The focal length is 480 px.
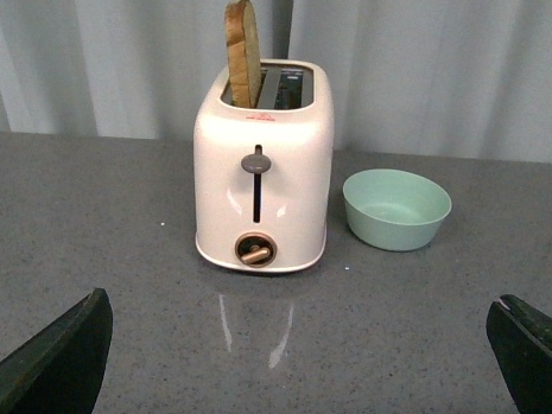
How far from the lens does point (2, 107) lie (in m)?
0.74

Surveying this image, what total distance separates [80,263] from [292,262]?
22.1 cm

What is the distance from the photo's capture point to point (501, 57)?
65.6 centimetres

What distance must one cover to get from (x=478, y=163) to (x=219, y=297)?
1.606 ft

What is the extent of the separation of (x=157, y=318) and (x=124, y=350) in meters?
0.04

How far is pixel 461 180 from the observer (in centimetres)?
68.4

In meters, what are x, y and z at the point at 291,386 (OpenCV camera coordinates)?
(0.012, 0.139, 0.367)

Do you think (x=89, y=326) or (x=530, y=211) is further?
(x=530, y=211)

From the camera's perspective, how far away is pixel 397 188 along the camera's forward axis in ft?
1.94

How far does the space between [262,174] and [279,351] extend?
0.489 ft

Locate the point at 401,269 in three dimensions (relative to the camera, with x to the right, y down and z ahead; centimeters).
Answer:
(13.0, 6.5, 49.7)

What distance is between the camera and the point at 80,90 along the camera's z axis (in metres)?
0.73

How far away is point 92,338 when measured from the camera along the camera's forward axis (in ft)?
0.29

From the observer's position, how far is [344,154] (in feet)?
2.44

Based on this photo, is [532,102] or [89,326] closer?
[89,326]

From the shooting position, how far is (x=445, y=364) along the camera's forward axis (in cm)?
39.3

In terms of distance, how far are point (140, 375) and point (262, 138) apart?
21.4 cm

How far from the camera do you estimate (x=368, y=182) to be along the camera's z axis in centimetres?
58.8

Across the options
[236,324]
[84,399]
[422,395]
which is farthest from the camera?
[236,324]

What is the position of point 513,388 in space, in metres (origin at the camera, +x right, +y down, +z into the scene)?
(0.046, 0.035, 0.094)

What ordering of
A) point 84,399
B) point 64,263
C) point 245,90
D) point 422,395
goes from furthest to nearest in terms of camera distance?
point 64,263
point 245,90
point 422,395
point 84,399

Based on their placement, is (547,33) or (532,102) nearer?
(547,33)

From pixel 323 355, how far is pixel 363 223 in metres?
0.17
